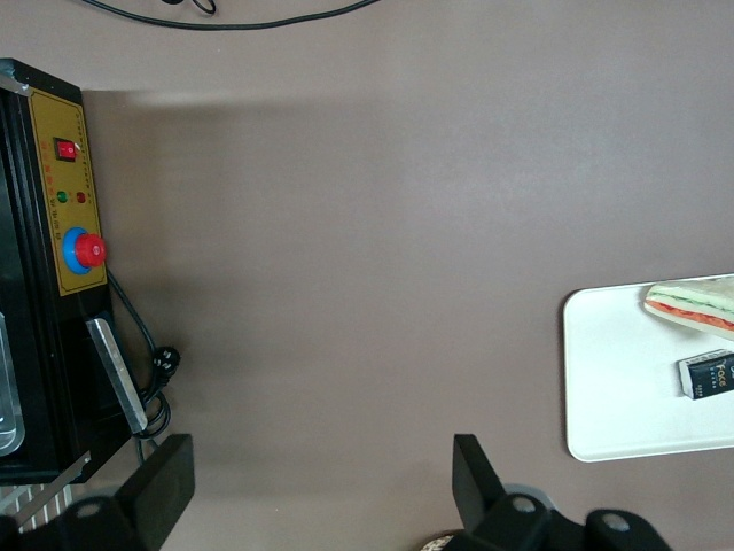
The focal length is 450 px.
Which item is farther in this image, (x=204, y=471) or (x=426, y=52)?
(x=204, y=471)

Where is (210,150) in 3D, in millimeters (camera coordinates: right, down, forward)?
(-204, -167, 566)

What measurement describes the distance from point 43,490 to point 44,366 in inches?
4.74

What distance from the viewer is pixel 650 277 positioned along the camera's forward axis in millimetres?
610

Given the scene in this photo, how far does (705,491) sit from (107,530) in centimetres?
84.2

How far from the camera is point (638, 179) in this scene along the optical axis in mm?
591

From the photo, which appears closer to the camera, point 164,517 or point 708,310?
point 164,517

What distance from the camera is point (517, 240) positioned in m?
0.60

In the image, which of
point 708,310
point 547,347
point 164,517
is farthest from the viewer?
point 547,347

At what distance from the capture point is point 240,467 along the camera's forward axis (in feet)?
2.07

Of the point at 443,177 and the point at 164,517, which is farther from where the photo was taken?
the point at 443,177

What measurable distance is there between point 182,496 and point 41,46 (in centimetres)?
63.7

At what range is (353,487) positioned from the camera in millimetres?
643

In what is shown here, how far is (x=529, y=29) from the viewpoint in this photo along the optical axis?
55.8cm

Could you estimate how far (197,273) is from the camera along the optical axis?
586 mm

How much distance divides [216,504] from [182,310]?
28.8 cm

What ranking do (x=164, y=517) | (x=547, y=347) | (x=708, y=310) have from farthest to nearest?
(x=547, y=347) > (x=708, y=310) > (x=164, y=517)

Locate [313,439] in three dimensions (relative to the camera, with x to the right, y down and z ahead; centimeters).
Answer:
(-8.0, 22.3, 62.9)

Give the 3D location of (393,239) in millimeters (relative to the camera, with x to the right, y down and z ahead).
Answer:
(31, -56, 591)

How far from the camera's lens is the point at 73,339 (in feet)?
1.61

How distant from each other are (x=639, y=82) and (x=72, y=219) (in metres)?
0.71

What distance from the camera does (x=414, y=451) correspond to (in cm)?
63.9

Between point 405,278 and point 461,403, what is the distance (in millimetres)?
198
